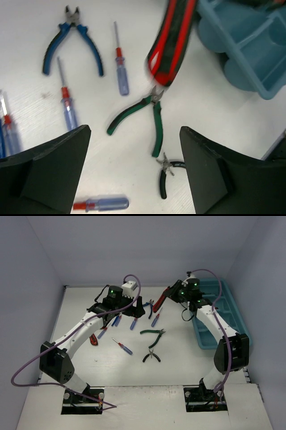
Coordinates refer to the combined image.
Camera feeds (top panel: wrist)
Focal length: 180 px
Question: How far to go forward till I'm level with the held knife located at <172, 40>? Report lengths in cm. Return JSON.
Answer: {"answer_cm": 10.4}

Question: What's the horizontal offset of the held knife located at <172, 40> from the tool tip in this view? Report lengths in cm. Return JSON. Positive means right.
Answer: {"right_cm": 4.0}

